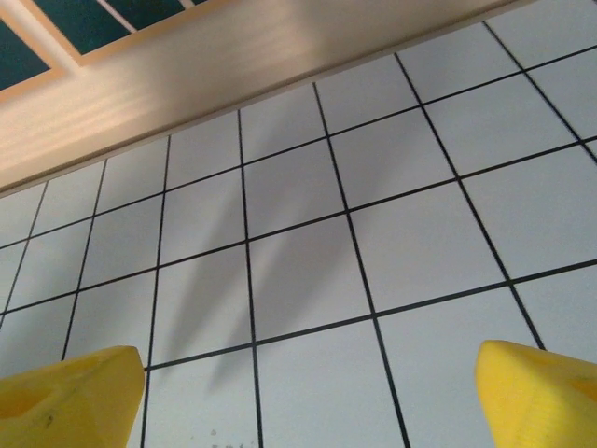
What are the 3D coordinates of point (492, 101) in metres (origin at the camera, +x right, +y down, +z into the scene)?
(0.187, -0.122, 0.351)

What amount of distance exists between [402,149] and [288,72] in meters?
0.202

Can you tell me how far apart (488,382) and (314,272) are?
0.233 meters

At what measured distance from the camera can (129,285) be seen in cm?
37.5

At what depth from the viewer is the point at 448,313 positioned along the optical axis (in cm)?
26.7

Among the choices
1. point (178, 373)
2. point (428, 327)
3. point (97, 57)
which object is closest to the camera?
point (428, 327)

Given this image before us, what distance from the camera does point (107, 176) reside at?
18.93 inches

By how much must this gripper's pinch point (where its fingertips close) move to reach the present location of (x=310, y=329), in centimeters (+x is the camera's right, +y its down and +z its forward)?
(0.7, 4.6, 20.0)

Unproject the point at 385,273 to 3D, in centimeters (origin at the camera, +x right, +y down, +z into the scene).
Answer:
(7.0, 3.7, 29.7)

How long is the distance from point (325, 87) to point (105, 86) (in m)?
0.273

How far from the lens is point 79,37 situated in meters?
0.411

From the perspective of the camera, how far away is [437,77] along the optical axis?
1.279 feet

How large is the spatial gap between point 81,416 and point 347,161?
32.8cm

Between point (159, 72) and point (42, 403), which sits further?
point (159, 72)

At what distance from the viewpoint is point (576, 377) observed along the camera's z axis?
69mm

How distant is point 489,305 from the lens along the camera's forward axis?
261 millimetres

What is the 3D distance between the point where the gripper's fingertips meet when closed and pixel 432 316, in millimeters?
203

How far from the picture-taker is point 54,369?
0.078m

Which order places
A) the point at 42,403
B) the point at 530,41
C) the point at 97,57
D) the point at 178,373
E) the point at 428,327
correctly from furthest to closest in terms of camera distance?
the point at 97,57
the point at 530,41
the point at 178,373
the point at 428,327
the point at 42,403

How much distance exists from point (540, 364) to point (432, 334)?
0.200 metres

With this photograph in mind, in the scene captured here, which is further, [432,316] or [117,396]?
[432,316]

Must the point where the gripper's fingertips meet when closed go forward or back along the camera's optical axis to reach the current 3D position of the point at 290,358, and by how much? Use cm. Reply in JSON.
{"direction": "forward", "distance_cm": 19.2}

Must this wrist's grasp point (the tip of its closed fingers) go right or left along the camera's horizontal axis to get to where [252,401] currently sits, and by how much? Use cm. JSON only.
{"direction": "left", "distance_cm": 3.7}

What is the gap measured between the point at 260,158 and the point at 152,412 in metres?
0.265

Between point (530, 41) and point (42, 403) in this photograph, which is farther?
point (530, 41)

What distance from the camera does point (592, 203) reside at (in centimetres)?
27.5

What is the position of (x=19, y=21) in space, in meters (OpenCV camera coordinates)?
(-0.298, -0.221, 0.391)
